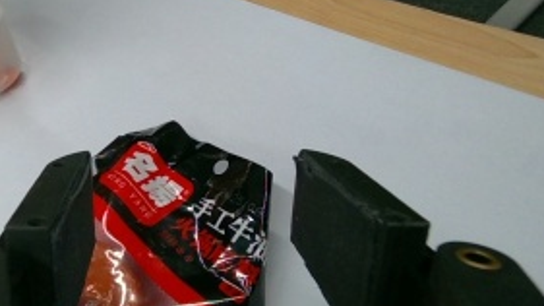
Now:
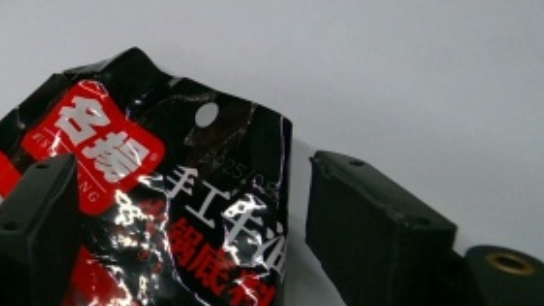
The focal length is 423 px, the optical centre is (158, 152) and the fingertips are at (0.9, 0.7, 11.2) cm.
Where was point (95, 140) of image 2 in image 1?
[149, 180]
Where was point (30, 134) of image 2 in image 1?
[105, 174]
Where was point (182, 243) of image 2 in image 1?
[204, 244]
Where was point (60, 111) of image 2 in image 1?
[125, 160]
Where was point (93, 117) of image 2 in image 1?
[147, 165]
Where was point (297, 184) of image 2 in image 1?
[275, 210]
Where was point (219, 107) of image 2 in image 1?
[229, 162]
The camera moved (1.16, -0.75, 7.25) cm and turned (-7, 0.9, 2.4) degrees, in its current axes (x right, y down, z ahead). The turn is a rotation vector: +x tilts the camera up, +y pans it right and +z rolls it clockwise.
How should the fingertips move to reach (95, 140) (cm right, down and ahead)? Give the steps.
Same point in image 1: (149, 180)
Lens distortion: small
Corrected for the turn = (149, 180) rotated by (7, -0.9, -2.4) degrees = (142, 129)
Disparity in x = 142 - 95 = 47 px
Pixels from centre = 142 - 158 = -16 px
Depth = (focal length * move right - pixels from centre * move ahead) / disparity = (423 * 1.16 - (-16) * 7.25) / 47 = (490.68 - (-116)) / 47 = 606.68 / 47 = 12.9 cm
Right of the camera = (x - centre x) * depth / focal length = (95 - 158) * 12.9 / 423 = -1.9 cm
Down from the camera = (y - centre y) * depth / focal length = (140 - 152) * 12.9 / 423 = -0.4 cm
From the fingertips = (right, down, depth) - fingertips = (-1.9, -0.4, 12.9) - (0.9, 0.7, 11.2) = (-2.8, -1.1, 1.7) cm
Between the fingers? no
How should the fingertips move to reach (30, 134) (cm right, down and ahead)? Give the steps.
Same point in image 1: (105, 174)
Lens distortion: small
Corrected for the turn = (105, 174) rotated by (7, -0.9, -2.4) degrees = (98, 125)
Disparity in x = 98 - 30 = 68 px
Pixels from centre = 98 - 158 = -60 px
Depth = (focal length * move right - pixels from centre * move ahead) / disparity = (423 * 1.16 - (-60) * 7.25) / 68 = (490.68 - (-435)) / 68 = 925.68 / 68 = 13.6 cm
Right of the camera = (x - centre x) * depth / focal length = (30 - 158) * 13.6 / 423 = -4.1 cm
Down from the camera = (y - centre y) * depth / focal length = (134 - 152) * 13.6 / 423 = -0.6 cm
From the fingertips = (right, down, depth) - fingertips = (-4.1, -0.6, 13.6) - (0.9, 0.7, 11.2) = (-5.0, -1.3, 2.4) cm
Between the fingers? no
